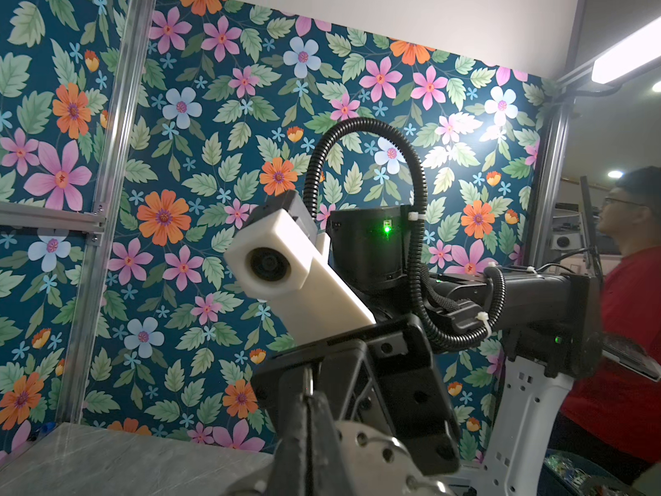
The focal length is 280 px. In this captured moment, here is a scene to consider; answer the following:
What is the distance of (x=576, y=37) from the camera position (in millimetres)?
722

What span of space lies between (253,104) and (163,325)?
0.512 meters

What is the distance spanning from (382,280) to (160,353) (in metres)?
0.620

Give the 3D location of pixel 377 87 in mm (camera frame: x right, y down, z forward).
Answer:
(108, -352, 659)

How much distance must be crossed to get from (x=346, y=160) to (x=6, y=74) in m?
0.567

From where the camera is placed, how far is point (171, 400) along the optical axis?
2.017 ft

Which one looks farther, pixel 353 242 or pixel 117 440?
pixel 117 440

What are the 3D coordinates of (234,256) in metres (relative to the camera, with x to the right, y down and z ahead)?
(-0.042, 0.003, 0.120)

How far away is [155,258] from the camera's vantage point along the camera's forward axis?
1.982 feet

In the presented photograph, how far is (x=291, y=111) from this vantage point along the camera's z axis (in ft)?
2.084

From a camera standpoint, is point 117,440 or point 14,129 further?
point 117,440

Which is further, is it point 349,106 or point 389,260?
point 349,106

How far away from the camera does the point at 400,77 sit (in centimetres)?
66.6

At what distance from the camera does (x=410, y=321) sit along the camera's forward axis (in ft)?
0.475

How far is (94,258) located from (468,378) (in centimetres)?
91.4

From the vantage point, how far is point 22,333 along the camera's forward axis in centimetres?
45.1

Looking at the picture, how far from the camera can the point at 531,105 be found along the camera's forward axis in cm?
70.8
